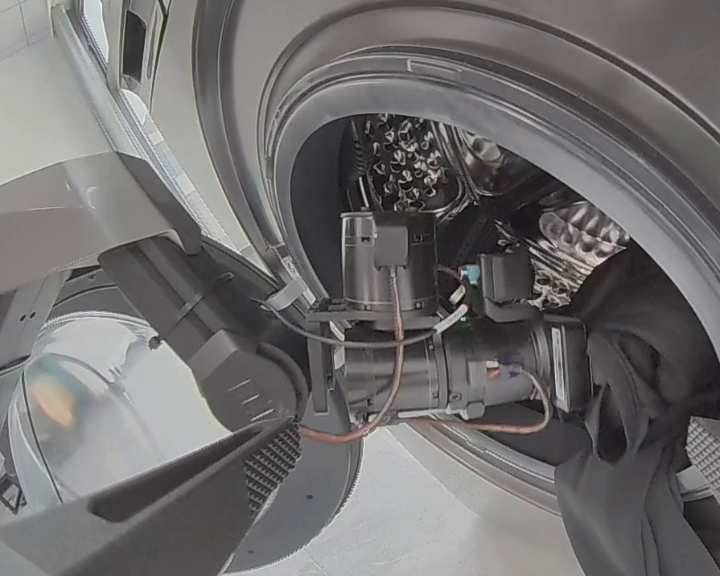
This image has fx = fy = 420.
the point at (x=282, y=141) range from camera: 0.224 meters
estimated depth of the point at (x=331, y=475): 0.438 meters
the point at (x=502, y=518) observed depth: 0.572 meters
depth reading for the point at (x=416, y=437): 0.491 meters
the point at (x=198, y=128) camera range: 0.311 meters
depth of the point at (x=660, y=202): 0.093 meters
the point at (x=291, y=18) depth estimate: 0.158 meters
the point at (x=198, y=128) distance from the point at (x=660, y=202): 0.318 meters
